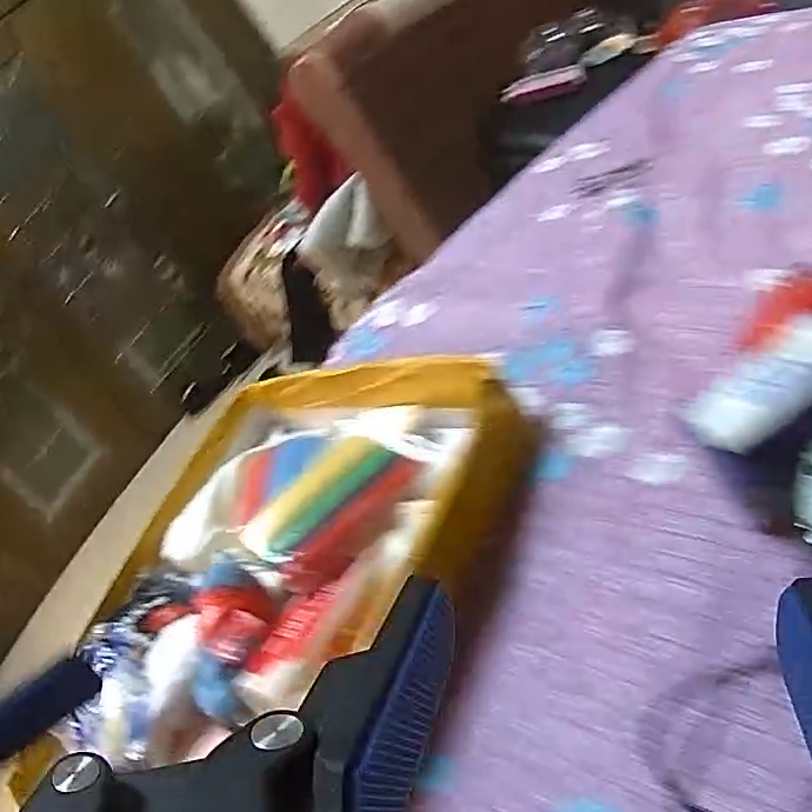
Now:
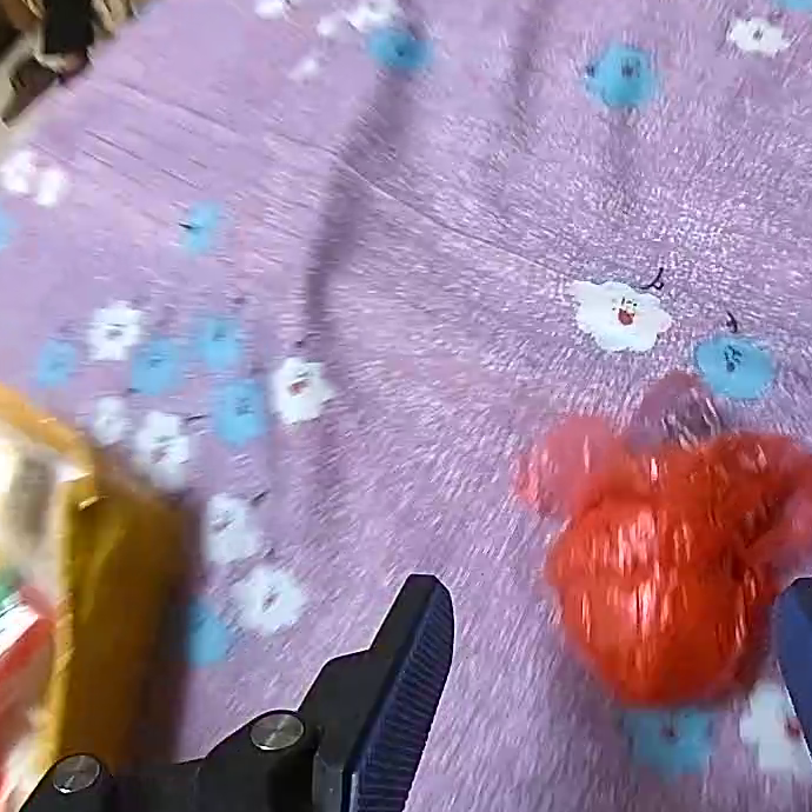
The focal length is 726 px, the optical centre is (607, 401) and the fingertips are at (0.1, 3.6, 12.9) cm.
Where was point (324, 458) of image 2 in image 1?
[630, 369]
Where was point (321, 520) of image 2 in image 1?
[632, 395]
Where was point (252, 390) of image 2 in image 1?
[580, 361]
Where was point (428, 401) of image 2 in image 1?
[687, 336]
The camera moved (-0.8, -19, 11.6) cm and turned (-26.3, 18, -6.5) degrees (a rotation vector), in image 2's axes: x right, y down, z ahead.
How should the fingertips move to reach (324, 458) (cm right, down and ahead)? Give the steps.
Match in image 1: (630, 369)
Lens distortion: large, but it mostly cancels out here
Corrected for the turn = (630, 369) rotated by (26.3, -18, 6.5) degrees = (405, -22)
Disparity in y = -22 - 458 = -480 px
Pixels from centre = -22 - 401 = -423 px
Depth = (focal length * move down - pixels from centre * move ahead) / disparity = (726 * (-19) - (-423) * 11.6) / (-480) = (-13794 - (-4906.8)) / (-480) = -8887.2 / (-480) = 18.5 cm
Right of the camera ~ -7.7 cm
Down from the camera ~ 1.5 cm
From the fingertips = (right, down, depth) - fingertips = (-7.7, 1.5, 18.5) - (0.1, 3.6, 12.9) = (-7.8, -2.1, 5.6) cm
Is that point where the fingertips would close? no
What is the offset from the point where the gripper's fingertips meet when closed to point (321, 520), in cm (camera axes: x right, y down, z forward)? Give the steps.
Match in image 1: (632, 395)
Lens distortion: large, but it mostly cancels out here
Corrected for the turn = (632, 395) rotated by (26.3, -18, 6.5) degrees = (405, 13)
Disparity in y = 13 - 520 = -507 px
Pixels from centre = 13 - 401 = -388 px
Depth = (focal length * move down - pixels from centre * move ahead) / disparity = (726 * (-19) - (-388) * 11.6) / (-507) = (-13794 - (-4500.8)) / (-507) = -9293.2 / (-507) = 18.3 cm
Right of the camera ~ -7.7 cm
Down from the camera ~ 3.2 cm
From the fingertips = (right, down, depth) - fingertips = (-7.7, 3.2, 18.3) - (0.1, 3.6, 12.9) = (-7.8, -0.4, 5.4) cm
Is that point where the fingertips would close? no
